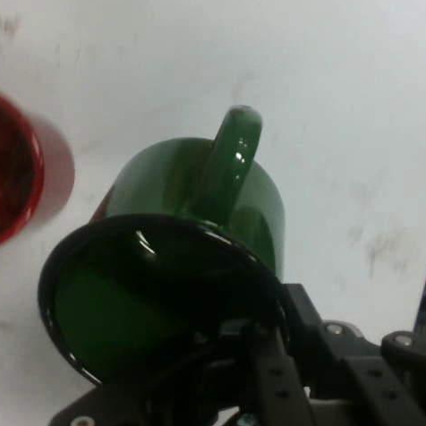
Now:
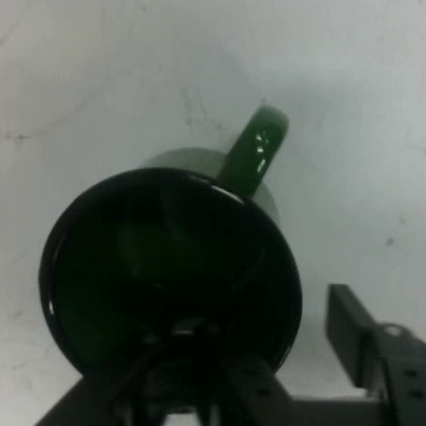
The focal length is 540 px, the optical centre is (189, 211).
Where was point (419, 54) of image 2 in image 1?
[347, 219]
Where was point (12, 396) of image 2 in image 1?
[7, 378]
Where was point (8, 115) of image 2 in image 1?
[90, 179]
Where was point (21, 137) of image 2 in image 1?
[93, 195]
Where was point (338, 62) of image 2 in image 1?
[302, 210]
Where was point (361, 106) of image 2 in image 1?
[308, 239]
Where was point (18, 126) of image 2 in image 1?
[94, 188]
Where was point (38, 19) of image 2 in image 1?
[134, 130]
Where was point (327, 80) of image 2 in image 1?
[293, 218]
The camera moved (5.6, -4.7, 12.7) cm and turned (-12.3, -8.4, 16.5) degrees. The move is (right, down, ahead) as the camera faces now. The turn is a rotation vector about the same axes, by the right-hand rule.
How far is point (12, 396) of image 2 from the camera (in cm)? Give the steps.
Same point in image 1: (7, 378)
Lens distortion: small
Without the rotation = (7, 378) rotated by (12.3, 8.4, -16.5) degrees = (131, 285)
Shift in x = 131 − 12 = 119 px
Pixels from centre = 131 − 189 = -58 px
Depth = (focal length × move right − pixels from centre × move ahead) / shift = (540 × 5.6 − (-58) × 12.7) / 119 = (3024 − (-736.6)) / 119 = 3760.6 / 119 = 31.6 cm
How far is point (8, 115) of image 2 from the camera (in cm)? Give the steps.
Same point in image 1: (90, 179)
Lens distortion: small
Without the rotation = (90, 179) rotated by (12.3, 8.4, -16.5) degrees = (146, 81)
Shift in x = 146 − 8 = 138 px
Pixels from centre = 146 − 189 = -43 px
Depth = (focal length × move right − pixels from centre × move ahead) / shift = (540 × 5.6 − (-43) × 12.7) / 138 = (3024 − (-546.1)) / 138 = 3570.1 / 138 = 25.9 cm
